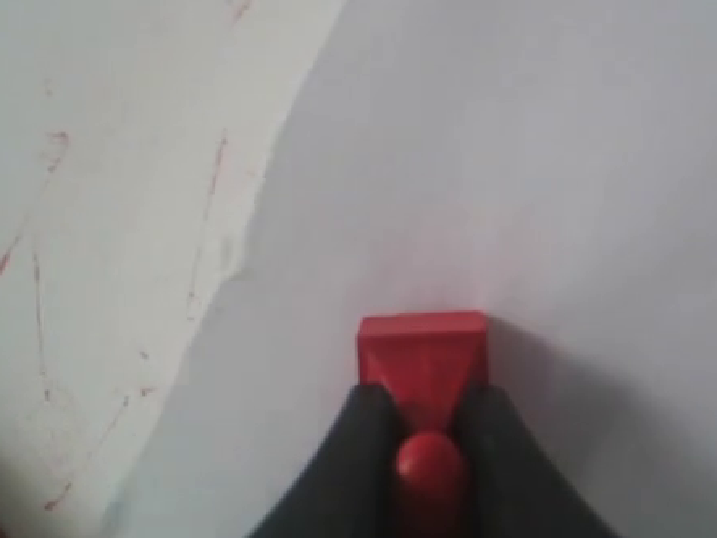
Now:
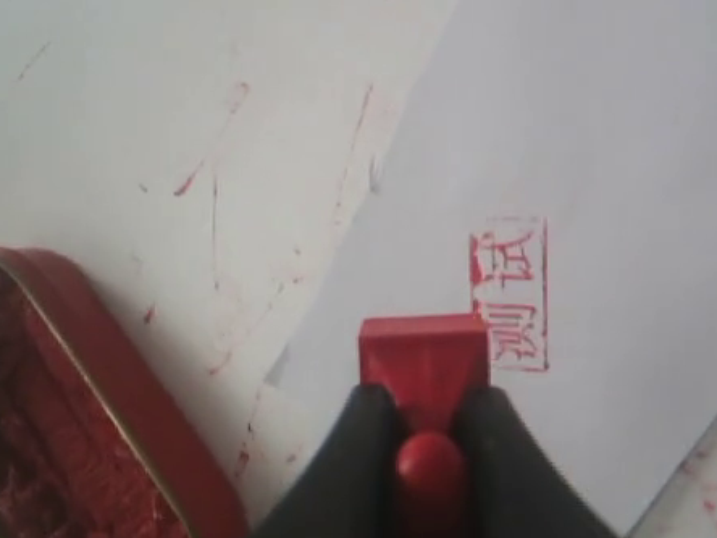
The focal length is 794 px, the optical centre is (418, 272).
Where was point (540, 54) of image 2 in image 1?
[440, 100]
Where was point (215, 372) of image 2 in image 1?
[53, 505]
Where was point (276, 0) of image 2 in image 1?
[97, 24]
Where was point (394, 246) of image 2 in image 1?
[265, 350]
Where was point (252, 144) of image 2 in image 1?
[79, 214]
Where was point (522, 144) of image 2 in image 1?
[422, 221]
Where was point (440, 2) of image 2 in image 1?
[306, 28]
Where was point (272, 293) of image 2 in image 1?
[115, 406]
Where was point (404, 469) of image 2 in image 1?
on the gripper
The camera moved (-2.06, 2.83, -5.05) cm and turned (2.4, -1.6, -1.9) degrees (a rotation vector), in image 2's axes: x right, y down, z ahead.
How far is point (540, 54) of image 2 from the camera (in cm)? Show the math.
In image 1: (440, 100)
Lens distortion: small
With the camera's turn undone = (440, 100) rotated by (-2.4, 1.6, 1.9) degrees = (467, 136)
Shift in y = 136 - 54 = 82 px
Pixels from centre = 136 - 272 = -136 px
Depth = (focal length * move down - pixels from centre * move ahead) / shift = (794 * 2.83 - (-136) * (-5.05)) / 82 = (2247.02 - 686.8) / 82 = 1560.22 / 82 = 19.0 cm
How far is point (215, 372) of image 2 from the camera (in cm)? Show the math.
In image 1: (53, 505)
Lens distortion: small
With the camera's turn undone = (53, 505) rotated by (-2.4, 1.6, 1.9) degrees = (67, 526)
Shift in y = 526 - 372 = 154 px
Pixels from centre = 526 - 272 = 254 px
Depth = (focal length * move down - pixels from centre * move ahead) / shift = (794 * 2.83 - 254 * (-5.05)) / 154 = (2247.02 - (-1282.7)) / 154 = 3529.72 / 154 = 22.9 cm
